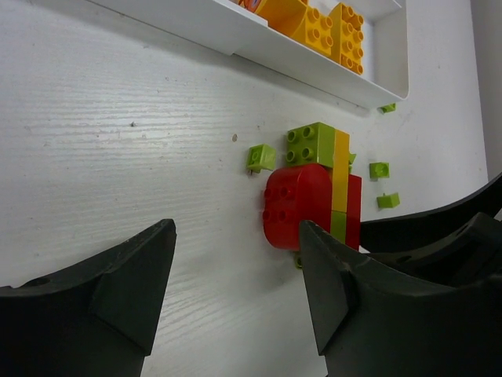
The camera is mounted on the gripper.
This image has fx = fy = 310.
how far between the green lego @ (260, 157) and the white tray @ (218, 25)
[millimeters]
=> 85 millimeters
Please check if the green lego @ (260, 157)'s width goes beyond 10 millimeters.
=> yep
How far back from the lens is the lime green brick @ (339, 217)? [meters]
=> 0.234 meters
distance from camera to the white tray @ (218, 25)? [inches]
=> 7.1 inches
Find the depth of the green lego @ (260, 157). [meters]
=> 0.212 meters
